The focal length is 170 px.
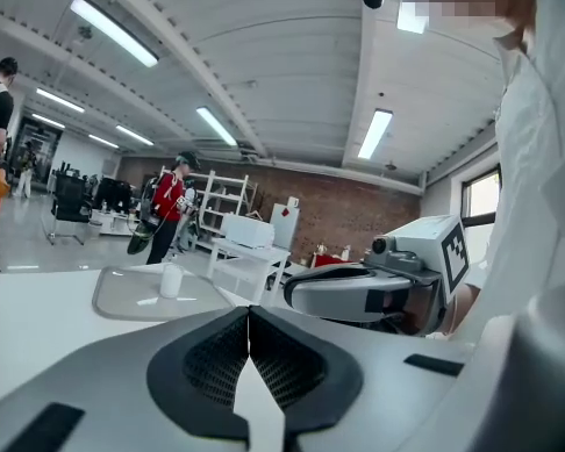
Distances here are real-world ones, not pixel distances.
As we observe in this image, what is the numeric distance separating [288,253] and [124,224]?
11.348ft

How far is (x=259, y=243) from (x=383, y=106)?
7.991ft

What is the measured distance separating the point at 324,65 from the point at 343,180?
108.58 inches

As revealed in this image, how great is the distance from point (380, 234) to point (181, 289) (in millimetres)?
4254

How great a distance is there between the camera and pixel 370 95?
190.3 centimetres

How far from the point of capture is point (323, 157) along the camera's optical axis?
13.444 ft

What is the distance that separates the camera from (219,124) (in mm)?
2694

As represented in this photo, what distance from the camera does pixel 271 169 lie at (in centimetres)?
443.0

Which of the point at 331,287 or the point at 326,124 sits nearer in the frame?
the point at 331,287

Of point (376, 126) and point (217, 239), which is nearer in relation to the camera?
point (217, 239)

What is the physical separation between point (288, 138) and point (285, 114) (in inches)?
32.73

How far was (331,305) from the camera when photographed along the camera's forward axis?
138mm

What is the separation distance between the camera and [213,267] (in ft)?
5.082

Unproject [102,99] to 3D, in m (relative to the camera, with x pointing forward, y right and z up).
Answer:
(2.179, -4.025, 2.992)

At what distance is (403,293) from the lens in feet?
0.461

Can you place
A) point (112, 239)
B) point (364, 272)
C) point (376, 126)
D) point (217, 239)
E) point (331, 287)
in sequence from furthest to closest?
point (112, 239) > point (376, 126) > point (217, 239) > point (364, 272) > point (331, 287)

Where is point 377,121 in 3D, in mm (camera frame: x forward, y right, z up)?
(1894, 1205, 1250)

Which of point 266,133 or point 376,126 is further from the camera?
point 266,133

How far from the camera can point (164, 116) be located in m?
3.080

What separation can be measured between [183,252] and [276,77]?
11.853ft

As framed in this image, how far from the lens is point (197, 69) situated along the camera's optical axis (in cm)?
160.5

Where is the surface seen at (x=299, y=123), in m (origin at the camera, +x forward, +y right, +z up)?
(2.971, 0.360, 1.864)

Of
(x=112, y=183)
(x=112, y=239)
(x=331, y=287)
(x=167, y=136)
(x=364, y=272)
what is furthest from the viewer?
(x=167, y=136)
